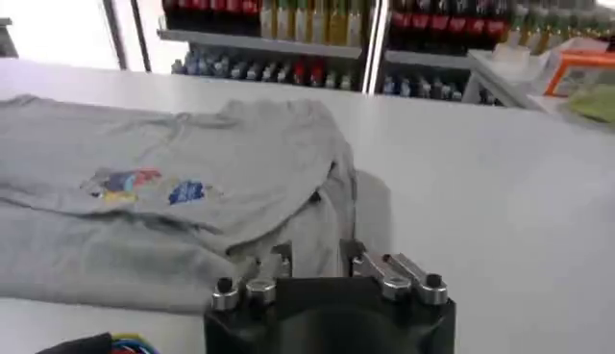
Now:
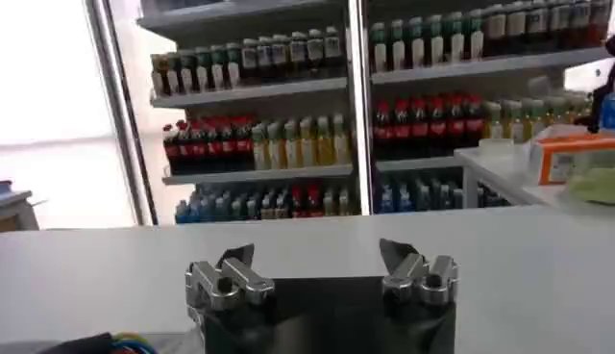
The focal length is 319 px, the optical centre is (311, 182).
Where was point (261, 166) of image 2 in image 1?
[267, 34]
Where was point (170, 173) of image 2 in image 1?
[165, 25]
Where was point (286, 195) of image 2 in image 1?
[288, 71]
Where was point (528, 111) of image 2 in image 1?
[553, 21]
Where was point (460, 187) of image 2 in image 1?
[461, 90]
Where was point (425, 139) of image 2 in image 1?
[441, 34]
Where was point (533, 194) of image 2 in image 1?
[537, 103]
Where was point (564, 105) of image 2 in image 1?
[589, 20]
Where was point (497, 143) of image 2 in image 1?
[513, 50]
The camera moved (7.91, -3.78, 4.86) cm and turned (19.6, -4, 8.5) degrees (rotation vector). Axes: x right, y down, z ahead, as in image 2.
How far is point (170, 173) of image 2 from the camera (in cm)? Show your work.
Same point in image 1: (165, 25)
Lens distortion: small
Without the rotation = (165, 25) rotated by (-19.6, 4, -8.5) degrees = (191, 166)
Shift in x = 191 - 170 = 21 px
Pixels from centre = 191 - 311 = -120 px
Depth = (focal length * move right - pixels from centre * move ahead) / shift = (319 * 7.91 - (-120) * 4.86) / 21 = (2523.29 - (-583.2)) / 21 = 3106.49 / 21 = 147.9 cm
